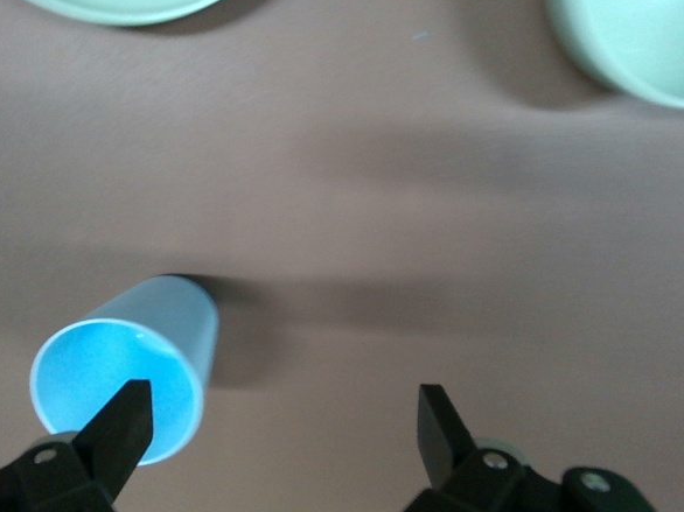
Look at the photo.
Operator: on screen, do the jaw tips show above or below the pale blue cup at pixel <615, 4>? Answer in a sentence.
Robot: The jaw tips appear below the pale blue cup at pixel <615, 4> in the 2D image.
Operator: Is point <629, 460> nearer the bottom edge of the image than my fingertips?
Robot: Yes.
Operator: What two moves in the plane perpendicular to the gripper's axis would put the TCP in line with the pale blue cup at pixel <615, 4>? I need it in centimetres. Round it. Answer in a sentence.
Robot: Aligning the claw with the pale blue cup at pixel <615, 4> in the gripper frame takes 16 centimetres right and 17 centimetres up.
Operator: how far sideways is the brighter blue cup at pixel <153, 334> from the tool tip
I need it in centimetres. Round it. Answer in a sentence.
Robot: Relative to the jaws, the side-to-side position of the brighter blue cup at pixel <153, 334> is 6 centimetres left.
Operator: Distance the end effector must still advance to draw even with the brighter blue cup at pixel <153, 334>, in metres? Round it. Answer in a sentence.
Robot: The approach-axis offset between the TCP and the brighter blue cup at pixel <153, 334> is 0.03 metres.
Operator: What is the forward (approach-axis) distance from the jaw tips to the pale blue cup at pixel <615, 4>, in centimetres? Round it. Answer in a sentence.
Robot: In the gripper's forward direction, the gap from the tips to the pale blue cup at pixel <615, 4> measures 7 centimetres.
